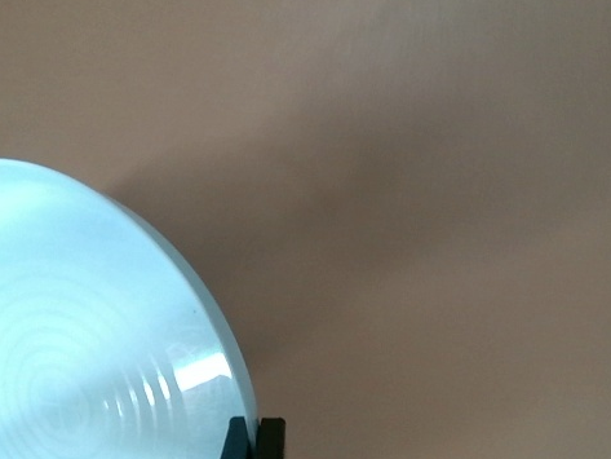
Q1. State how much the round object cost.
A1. I can't tell its price from the photo.

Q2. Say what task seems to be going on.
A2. The gripper seems to be holding or grasping a pale, plate-like object by its rim.

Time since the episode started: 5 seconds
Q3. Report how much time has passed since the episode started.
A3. 5 seconds

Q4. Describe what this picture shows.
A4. A pale, shiny round object with faint concentric rings is partly in view at the lower left, with dark gripper tips at its edge, against a plain brown surface.

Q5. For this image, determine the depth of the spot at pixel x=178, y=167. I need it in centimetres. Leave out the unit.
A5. 38.1

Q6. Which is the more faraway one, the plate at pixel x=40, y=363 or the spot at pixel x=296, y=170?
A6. spot at pixel x=296, y=170

